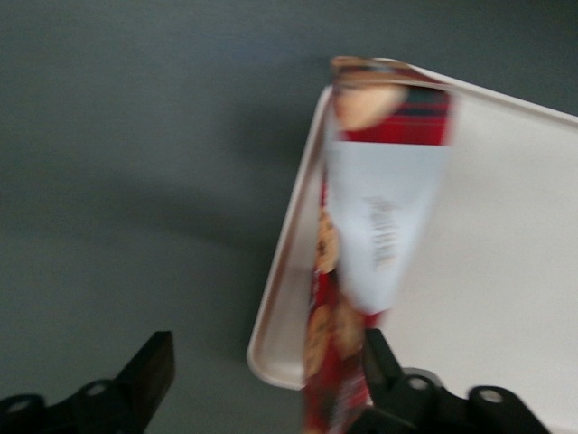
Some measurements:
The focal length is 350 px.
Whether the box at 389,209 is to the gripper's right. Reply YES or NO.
YES.
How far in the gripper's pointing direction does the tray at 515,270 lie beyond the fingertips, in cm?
9.4 cm.
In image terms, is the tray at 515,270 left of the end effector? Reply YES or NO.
NO.
